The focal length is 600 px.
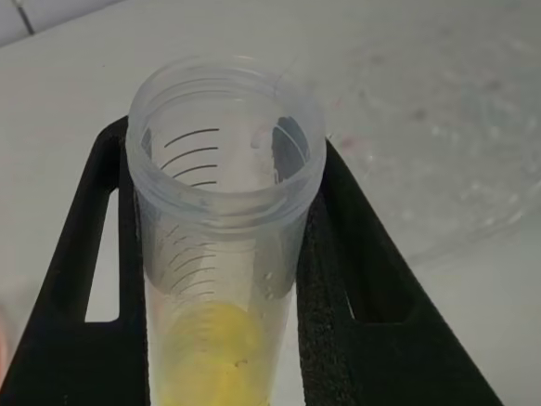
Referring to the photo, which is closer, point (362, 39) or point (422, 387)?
point (422, 387)

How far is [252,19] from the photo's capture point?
1.357ft

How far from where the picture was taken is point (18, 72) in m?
0.40

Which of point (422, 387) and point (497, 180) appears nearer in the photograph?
point (422, 387)

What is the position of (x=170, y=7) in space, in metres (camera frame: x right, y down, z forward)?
(-0.072, -0.141, 0.420)

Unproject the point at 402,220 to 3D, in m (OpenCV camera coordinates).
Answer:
(0.068, 0.009, 0.341)

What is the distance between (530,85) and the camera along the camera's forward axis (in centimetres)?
38.3

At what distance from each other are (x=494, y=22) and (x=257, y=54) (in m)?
0.15

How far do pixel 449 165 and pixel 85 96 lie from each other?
0.23 metres

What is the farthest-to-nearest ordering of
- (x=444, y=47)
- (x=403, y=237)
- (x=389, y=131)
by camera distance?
(x=444, y=47)
(x=389, y=131)
(x=403, y=237)

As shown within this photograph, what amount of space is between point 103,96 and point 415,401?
0.35 metres

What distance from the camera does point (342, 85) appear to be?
386 millimetres

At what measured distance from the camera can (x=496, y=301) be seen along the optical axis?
0.33 m

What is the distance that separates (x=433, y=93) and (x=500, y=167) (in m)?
0.06

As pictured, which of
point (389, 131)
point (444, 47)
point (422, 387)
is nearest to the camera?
point (422, 387)

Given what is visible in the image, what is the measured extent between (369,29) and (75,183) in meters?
0.22

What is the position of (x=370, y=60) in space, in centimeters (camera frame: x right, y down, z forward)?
(6.2, -9.1, 39.4)

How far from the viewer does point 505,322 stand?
12.63 inches

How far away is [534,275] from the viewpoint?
0.33 metres

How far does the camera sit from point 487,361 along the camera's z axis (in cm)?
31.2

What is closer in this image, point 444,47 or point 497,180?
point 497,180

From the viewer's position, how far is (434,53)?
39.6 cm

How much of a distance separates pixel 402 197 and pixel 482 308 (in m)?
0.07
